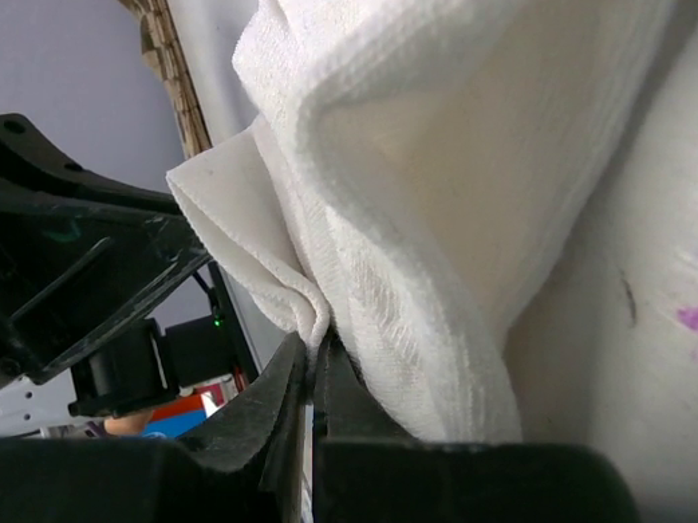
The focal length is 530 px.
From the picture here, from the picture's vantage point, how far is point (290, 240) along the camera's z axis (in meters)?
0.146

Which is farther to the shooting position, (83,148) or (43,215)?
(83,148)

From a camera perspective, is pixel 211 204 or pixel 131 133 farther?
pixel 131 133

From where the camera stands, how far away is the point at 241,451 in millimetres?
68

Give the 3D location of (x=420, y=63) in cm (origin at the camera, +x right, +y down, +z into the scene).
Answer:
(1.0, -2.8, 7.7)

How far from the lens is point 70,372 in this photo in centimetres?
44.8

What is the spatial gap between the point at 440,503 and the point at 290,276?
11.1cm

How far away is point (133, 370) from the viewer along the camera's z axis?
1.502 ft

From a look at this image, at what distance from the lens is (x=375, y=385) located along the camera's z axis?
0.107 metres

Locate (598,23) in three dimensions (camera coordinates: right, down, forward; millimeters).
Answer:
(29, -28, 63)

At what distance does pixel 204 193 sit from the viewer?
0.141 metres

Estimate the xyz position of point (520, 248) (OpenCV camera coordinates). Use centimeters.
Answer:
(2.5, -0.2, 7.7)

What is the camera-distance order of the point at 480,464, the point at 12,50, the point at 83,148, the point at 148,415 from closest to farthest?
1. the point at 480,464
2. the point at 148,415
3. the point at 12,50
4. the point at 83,148

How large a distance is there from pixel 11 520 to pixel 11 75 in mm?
685

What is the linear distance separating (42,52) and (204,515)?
673 millimetres

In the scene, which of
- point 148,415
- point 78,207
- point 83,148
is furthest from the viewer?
point 83,148

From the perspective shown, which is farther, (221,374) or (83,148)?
(83,148)

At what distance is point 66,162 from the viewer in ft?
0.699

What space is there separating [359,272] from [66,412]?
434 millimetres

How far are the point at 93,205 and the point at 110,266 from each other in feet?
0.068

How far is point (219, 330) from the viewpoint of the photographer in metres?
0.499

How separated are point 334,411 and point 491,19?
63mm

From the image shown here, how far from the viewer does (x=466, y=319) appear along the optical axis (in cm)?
7.7
